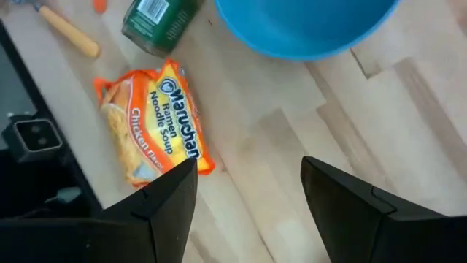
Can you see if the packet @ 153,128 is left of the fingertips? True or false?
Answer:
True
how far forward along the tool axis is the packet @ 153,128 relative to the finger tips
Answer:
The packet @ 153,128: 14 cm.
